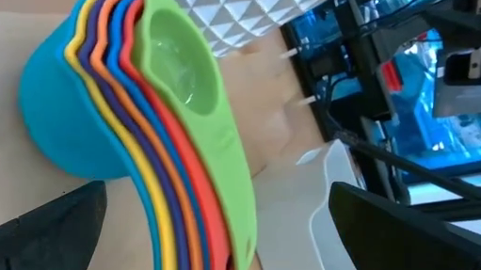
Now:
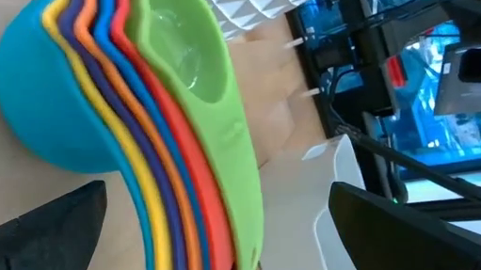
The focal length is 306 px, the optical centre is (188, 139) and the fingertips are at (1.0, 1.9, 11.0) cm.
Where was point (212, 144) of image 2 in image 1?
[207, 151]
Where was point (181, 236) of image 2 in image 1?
[183, 231]
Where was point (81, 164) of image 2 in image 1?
[96, 172]
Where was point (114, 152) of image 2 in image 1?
[125, 161]
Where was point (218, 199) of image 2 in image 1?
[214, 198]
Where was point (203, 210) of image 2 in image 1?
[201, 208]
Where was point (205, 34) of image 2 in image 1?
[198, 57]
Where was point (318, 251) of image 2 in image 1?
[314, 249]
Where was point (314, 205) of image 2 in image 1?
[309, 205]
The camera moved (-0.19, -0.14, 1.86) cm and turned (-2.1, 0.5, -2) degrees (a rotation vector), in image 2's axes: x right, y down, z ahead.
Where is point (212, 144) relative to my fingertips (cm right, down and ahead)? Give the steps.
In image 1: (207, 151)
Lens distortion: small
Without the rotation = (207, 151) rotated by (2.1, -0.5, 2) degrees = (204, 140)
Disparity in x = 204 - 212 = -8 px, too small to triangulate
Depth ~ 10.3 cm
Right of the camera = (x - centre x) * depth / focal length = (212 - 188) * 10.3 / 306 = 0.8 cm
Down from the camera = (y - centre y) * depth / focal length = (144 - 139) * 10.3 / 306 = 0.2 cm
Offset = (right, down, depth) - fingertips = (0.8, 0.2, 10.3) - (1.0, 1.9, 11.0) = (-0.2, -1.7, -0.7) cm
Would the fingertips close on that exact spot? no
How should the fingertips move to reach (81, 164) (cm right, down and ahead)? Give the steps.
In image 1: (96, 172)
Lens distortion: small
Without the rotation = (96, 172) rotated by (2.1, -0.5, 2) degrees = (92, 157)
Disparity in x = 92 - 81 = 11 px
Pixels from centre = 92 - 188 = -96 px
Depth = (focal length * move right - pixels from centre * move ahead) / disparity = (306 * (-0.19) - (-96) * 1.86) / 11 = (-58.14 - (-178.56)) / 11 = 120.42 / 11 = 10.9 cm
Right of the camera = (x - centre x) * depth / focal length = (81 - 188) * 10.9 / 306 = -3.8 cm
Down from the camera = (y - centre y) * depth / focal length = (164 - 139) * 10.9 / 306 = 0.9 cm
Offset = (right, down, depth) - fingertips = (-3.8, 0.9, 10.9) - (1.0, 1.9, 11.0) = (-4.8, -1.0, -0.1) cm
Would the fingertips close on that exact spot? maybe
